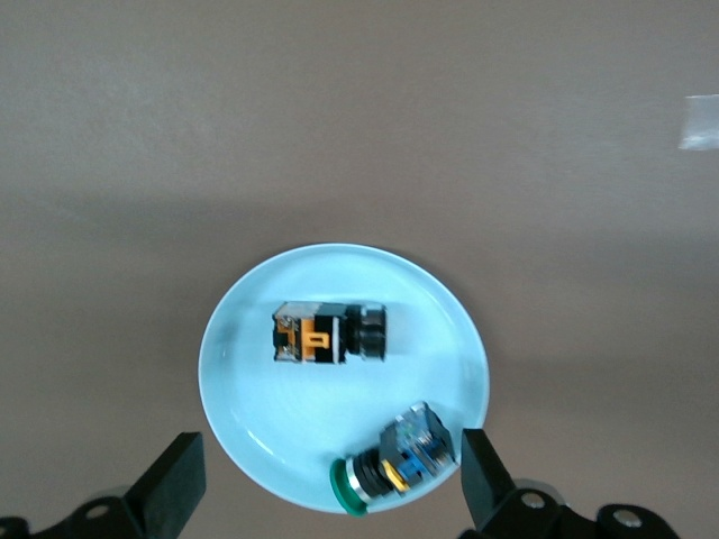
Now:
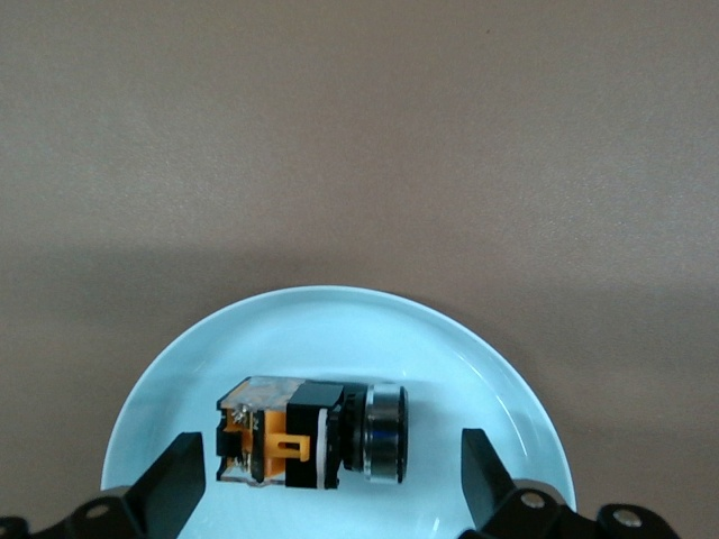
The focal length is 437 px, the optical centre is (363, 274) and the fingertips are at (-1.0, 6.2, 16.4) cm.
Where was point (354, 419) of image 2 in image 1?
[354, 324]
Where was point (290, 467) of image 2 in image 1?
[317, 352]
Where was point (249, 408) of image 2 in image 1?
[292, 318]
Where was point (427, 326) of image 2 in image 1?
[401, 268]
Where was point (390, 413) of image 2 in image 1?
[376, 321]
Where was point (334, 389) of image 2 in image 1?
[341, 307]
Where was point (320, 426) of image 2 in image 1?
[335, 327]
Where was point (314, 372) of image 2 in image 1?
[327, 297]
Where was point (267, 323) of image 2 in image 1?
[296, 268]
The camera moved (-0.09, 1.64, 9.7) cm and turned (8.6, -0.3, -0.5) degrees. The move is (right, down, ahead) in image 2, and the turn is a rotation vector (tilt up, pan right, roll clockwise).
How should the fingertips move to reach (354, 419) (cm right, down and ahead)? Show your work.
Match in image 1: (354, 324)
Lens distortion: small
Without the rotation = (354, 324) rotated by (-8.6, 0.3, 0.5) degrees = (355, 392)
Parallax in y = 392 - 419 = -27 px
Pixels from centre = 392 - 274 = 118 px
Depth = (focal length * move down - pixels from centre * move ahead) / parallax = (437 * 1.64 - 118 * 9.7) / (-27) = (716.68 - 1144.6) / (-27) = -427.92 / (-27) = 15.8 cm
Right of the camera = (x - centre x) * depth / focal length = (354 - 363) * 15.8 / 437 = -0.3 cm
Down from the camera = (y - centre y) * depth / focal length = (419 - 274) * 15.8 / 437 = 5.2 cm
Offset = (right, down, depth) - fingertips = (-0.3, 5.2, 15.8) - (-1.0, 6.2, 16.4) = (0.7, -1.0, -0.6) cm
Would closing now pinch that exact spot? maybe
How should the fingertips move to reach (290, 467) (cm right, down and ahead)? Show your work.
Match in image 1: (317, 352)
Lens distortion: too large to triangulate
Estimated depth: about 14.8 cm
Right of the camera = (x - centre x) * depth / focal length = (290 - 363) * 14.8 / 437 = -2.5 cm
Down from the camera = (y - centre y) * depth / focal length = (467 - 274) * 14.8 / 437 = 6.5 cm
Offset = (right, down, depth) - fingertips = (-2.5, 6.5, 14.8) - (-1.0, 6.2, 16.4) = (-1.5, 0.3, -1.6) cm
Would closing now pinch that exact spot? yes
